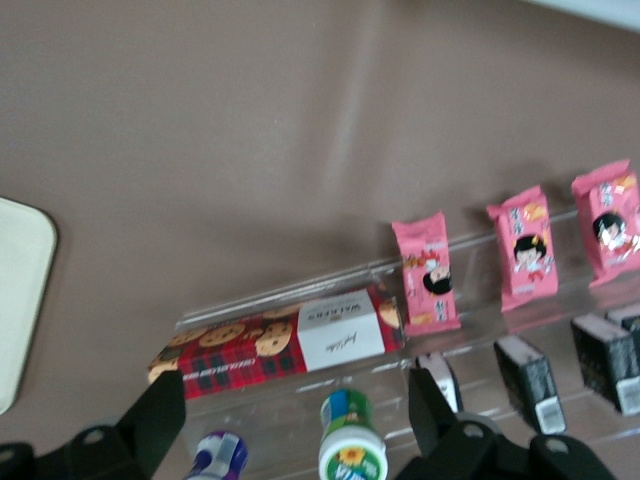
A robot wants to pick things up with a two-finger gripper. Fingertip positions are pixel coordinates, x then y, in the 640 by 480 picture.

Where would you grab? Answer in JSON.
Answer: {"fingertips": [[475, 250], [554, 247]]}

